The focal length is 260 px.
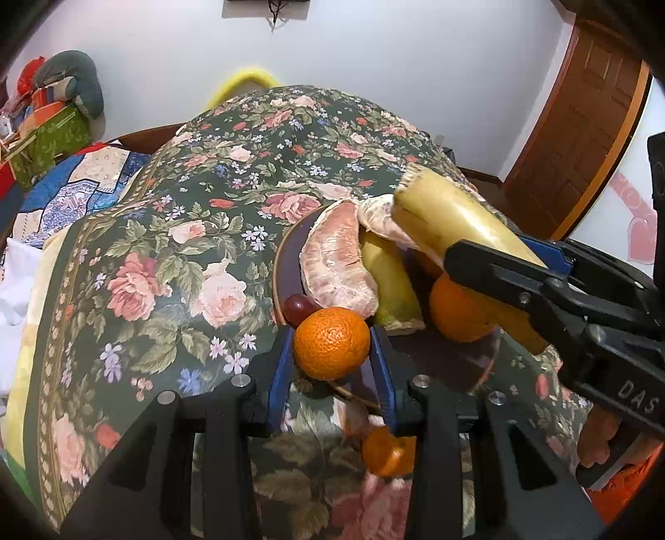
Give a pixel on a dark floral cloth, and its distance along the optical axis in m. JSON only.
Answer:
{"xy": [174, 258], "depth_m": 0.167}

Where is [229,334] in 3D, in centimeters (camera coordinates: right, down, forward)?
(-6.7, 4.3, 15.1)

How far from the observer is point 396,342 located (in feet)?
0.561

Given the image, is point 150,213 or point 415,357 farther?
point 150,213

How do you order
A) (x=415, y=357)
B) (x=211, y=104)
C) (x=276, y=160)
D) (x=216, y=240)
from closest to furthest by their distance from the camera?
(x=415, y=357) → (x=216, y=240) → (x=276, y=160) → (x=211, y=104)

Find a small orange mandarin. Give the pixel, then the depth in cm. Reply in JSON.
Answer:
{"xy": [331, 343], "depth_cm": 10.3}

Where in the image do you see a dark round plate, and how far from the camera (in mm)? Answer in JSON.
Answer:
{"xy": [287, 245], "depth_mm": 191}

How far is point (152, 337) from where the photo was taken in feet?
0.427

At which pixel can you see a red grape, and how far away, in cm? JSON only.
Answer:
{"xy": [298, 308], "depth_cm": 14.7}

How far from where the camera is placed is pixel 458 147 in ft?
5.302

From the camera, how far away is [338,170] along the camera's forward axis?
352 millimetres

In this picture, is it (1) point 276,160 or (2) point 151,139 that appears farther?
(2) point 151,139

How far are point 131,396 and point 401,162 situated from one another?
471 mm

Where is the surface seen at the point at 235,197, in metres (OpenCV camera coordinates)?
(-0.113, -0.081, 0.271)

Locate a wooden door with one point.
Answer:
[582,137]

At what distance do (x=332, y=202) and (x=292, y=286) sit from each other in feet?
0.461

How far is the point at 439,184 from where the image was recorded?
0.108m

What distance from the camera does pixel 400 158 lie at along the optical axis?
0.420m

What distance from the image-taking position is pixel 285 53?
921mm

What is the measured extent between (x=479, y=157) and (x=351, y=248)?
84.43 inches

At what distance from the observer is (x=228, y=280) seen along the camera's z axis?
0.173 meters

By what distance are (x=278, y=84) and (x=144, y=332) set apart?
136.3 centimetres
